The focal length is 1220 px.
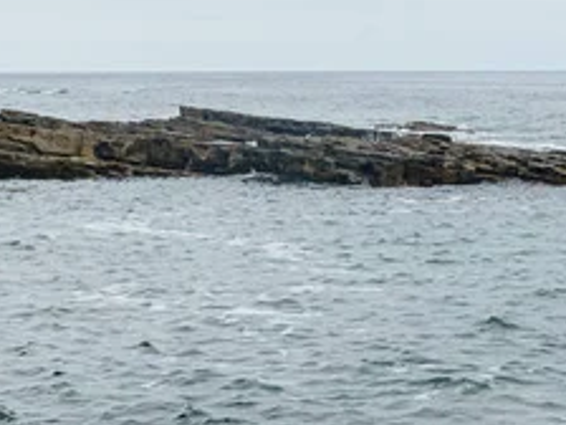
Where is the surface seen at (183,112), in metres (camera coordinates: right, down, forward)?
(-6.46, -6.48, 79.77)

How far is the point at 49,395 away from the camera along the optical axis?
797 inches

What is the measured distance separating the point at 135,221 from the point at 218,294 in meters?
14.6

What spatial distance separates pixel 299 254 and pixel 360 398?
16943 millimetres

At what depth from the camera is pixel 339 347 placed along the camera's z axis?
2406 centimetres

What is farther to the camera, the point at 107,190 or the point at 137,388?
the point at 107,190

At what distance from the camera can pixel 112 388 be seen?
68.3 feet

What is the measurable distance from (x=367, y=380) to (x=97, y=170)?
132 ft

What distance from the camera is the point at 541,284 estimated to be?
1229 inches

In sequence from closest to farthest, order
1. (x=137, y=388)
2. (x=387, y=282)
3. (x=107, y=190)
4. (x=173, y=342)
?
1. (x=137, y=388)
2. (x=173, y=342)
3. (x=387, y=282)
4. (x=107, y=190)

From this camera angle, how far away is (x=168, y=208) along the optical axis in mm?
48735

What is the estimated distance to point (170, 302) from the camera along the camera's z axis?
2917cm

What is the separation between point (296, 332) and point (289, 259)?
34.4 feet

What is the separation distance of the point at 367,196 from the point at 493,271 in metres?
21.0

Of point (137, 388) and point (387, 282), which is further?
point (387, 282)

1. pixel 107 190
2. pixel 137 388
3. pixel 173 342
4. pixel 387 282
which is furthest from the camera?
pixel 107 190

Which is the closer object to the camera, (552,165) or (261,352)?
(261,352)

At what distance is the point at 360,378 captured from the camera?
2147 centimetres

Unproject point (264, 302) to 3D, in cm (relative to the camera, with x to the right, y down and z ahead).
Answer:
(-45, 215, 2921)

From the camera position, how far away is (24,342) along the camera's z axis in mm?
24228

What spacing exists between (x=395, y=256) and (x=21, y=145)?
28.8 metres

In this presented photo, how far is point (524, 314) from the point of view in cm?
2729

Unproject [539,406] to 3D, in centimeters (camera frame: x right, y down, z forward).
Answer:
(411, 310, 1940)
